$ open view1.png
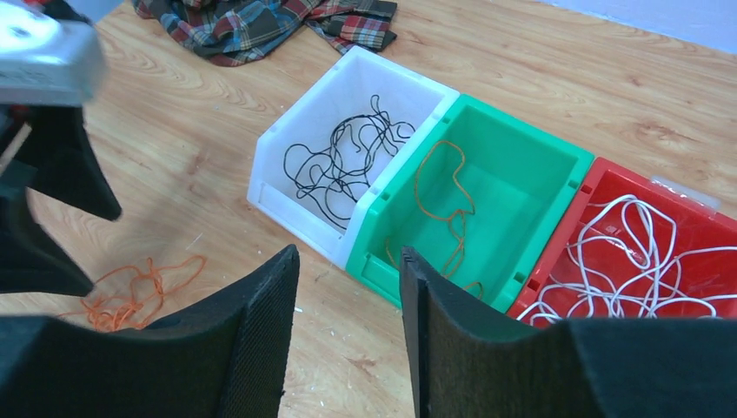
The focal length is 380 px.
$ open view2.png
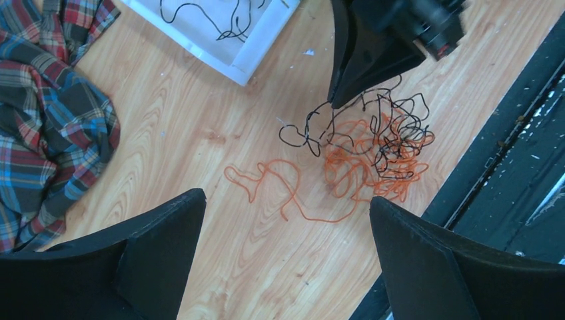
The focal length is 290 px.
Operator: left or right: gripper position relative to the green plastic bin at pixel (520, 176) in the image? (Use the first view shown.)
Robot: left
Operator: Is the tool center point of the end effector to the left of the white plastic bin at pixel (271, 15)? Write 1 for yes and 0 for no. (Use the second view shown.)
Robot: 0
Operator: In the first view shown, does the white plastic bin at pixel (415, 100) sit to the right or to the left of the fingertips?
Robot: right
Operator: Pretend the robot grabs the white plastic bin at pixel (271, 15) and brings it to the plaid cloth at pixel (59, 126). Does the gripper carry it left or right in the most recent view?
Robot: left
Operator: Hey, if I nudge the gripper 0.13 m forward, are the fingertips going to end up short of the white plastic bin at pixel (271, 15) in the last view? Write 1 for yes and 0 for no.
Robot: 1
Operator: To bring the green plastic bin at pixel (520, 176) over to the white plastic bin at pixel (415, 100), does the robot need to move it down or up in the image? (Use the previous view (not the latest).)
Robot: up
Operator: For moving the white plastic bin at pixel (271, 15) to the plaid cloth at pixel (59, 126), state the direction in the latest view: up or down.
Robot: down
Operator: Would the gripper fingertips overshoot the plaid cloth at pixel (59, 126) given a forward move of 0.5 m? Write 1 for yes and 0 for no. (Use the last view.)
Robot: 1
